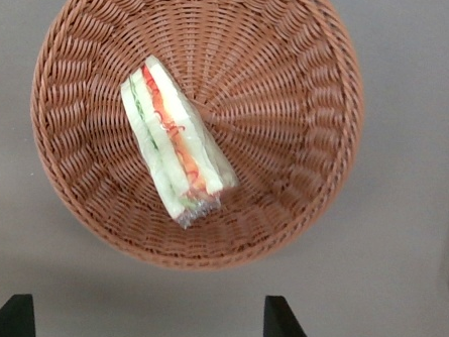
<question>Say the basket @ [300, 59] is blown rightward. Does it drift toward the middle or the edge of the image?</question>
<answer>the edge</answer>
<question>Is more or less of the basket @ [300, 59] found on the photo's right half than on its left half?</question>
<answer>more</answer>
